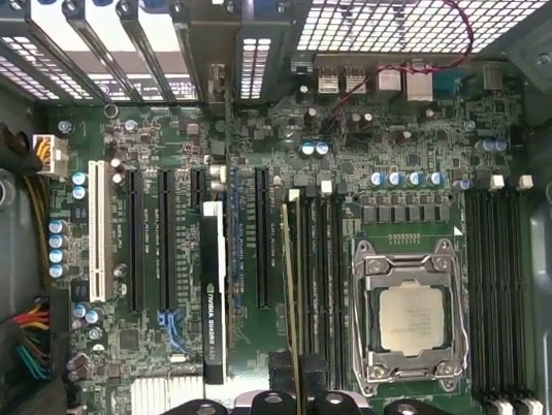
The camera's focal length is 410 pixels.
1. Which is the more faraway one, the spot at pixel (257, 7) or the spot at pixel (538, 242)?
That's the spot at pixel (538, 242).
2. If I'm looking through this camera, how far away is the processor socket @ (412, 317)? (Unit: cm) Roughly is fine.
That's 27 cm.
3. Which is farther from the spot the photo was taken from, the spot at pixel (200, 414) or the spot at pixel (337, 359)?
I think the spot at pixel (337, 359).
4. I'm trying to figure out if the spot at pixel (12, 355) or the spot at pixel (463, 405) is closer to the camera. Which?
Closer: the spot at pixel (12, 355)
